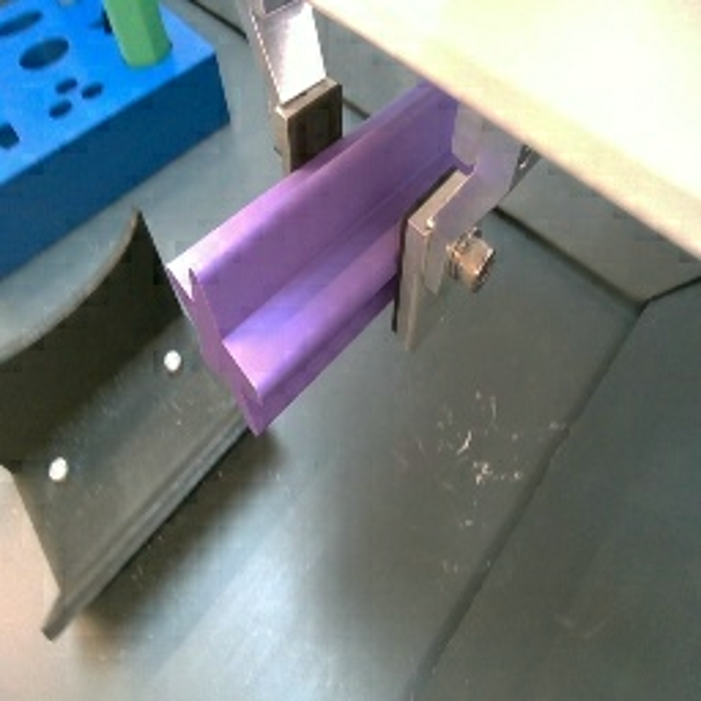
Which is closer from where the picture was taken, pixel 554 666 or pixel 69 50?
pixel 554 666

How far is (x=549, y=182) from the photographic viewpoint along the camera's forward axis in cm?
29.1

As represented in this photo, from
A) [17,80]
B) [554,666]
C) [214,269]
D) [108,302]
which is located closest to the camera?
[214,269]

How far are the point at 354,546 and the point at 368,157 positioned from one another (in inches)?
6.02

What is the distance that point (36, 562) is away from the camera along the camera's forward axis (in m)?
0.226

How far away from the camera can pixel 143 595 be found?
0.709 ft

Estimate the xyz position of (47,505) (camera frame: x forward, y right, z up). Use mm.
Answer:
(233, -162, -64)

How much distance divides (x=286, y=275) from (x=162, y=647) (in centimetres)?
16.9

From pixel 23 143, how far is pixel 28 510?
0.210 meters

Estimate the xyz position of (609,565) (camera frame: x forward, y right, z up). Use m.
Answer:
(0.169, 0.107, -0.065)

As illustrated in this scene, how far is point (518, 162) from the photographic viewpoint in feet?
0.314

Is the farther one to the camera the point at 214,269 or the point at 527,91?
the point at 214,269

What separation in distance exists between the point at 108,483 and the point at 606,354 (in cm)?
29.9

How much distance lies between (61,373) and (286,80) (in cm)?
19.7

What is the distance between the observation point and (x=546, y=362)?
26.1 cm

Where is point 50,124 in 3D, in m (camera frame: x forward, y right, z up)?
(0.325, -0.224, 0.130)

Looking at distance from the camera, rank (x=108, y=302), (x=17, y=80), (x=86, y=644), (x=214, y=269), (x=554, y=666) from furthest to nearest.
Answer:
(x=17, y=80) → (x=108, y=302) → (x=86, y=644) → (x=554, y=666) → (x=214, y=269)

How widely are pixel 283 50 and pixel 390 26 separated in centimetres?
5.9

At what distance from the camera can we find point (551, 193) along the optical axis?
0.291 m

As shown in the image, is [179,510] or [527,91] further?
[179,510]

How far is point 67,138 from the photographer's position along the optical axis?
315mm

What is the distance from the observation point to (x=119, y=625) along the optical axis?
0.690ft

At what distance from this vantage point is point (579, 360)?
0.260m
